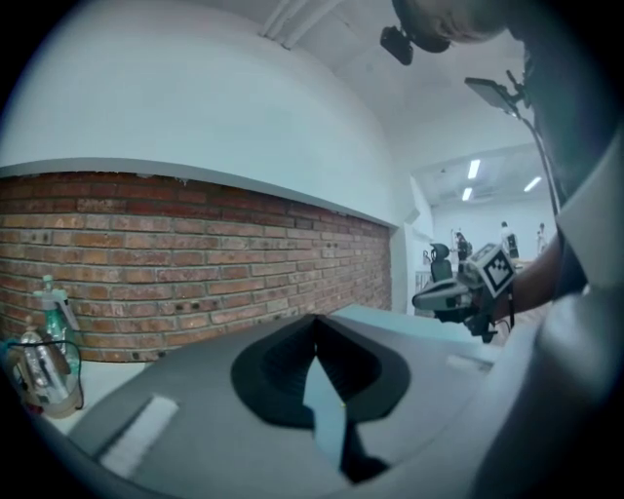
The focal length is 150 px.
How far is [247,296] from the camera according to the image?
0.560 metres

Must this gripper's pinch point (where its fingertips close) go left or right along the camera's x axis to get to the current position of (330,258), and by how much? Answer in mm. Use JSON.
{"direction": "right", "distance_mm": 103}

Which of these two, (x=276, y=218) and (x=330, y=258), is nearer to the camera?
(x=276, y=218)

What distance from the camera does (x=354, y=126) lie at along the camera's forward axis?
43.61 inches

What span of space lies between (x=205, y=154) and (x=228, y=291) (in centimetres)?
49.6

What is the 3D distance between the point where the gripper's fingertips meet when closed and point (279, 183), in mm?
551

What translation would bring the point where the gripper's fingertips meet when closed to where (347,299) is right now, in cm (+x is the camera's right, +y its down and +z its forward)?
(24.4, 34.2, 89.3)

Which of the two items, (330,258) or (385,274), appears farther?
(385,274)

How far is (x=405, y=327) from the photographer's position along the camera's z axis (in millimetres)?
574

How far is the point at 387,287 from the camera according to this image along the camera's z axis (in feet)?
5.057

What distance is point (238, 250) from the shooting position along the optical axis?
0.558m

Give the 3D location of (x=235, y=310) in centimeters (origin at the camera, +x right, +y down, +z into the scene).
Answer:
(-30.6, 26.4, 52.1)

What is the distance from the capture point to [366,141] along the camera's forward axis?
1.223m

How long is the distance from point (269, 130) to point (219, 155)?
0.880 ft

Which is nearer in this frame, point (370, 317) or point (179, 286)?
point (179, 286)

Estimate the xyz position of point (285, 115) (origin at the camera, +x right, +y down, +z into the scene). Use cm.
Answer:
(-13.6, -64.6, 59.4)

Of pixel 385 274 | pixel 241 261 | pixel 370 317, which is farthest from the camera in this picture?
pixel 385 274

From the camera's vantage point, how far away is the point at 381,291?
1.419 m

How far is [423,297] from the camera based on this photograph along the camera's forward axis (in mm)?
223

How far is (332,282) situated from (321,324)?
849 millimetres

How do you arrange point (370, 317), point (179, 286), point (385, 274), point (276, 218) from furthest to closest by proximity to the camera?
point (385, 274) → point (370, 317) → point (276, 218) → point (179, 286)

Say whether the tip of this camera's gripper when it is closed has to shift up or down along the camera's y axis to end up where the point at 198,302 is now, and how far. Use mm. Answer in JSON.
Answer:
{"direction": "down", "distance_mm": 157}

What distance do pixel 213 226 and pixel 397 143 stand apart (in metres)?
2.269

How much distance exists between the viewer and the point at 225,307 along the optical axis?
0.498 meters

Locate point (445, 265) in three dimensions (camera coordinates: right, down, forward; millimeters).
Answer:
(1244, 199, 1105)

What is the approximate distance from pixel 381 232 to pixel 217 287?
1558 mm

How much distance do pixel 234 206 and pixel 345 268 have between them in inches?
31.25
